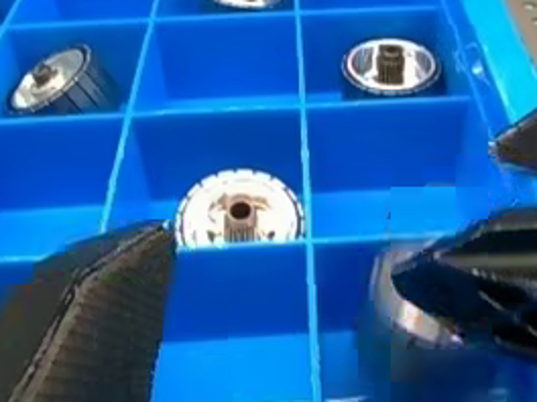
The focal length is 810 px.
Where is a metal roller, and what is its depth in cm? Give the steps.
Pixel: (66, 82)
Opposite edges: (18, 81), (109, 78)
Apparent span = sqrt((109 - 18)^2 + (81 - 78)^2) = 91 px
True span ≈ 2.9 cm
Distance from the camera = focal length * true span / apparent span = 810 * 2.9 / 91 = 25.8 cm
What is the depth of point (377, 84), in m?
0.26
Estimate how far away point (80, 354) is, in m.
0.07
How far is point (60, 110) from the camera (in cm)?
25.5
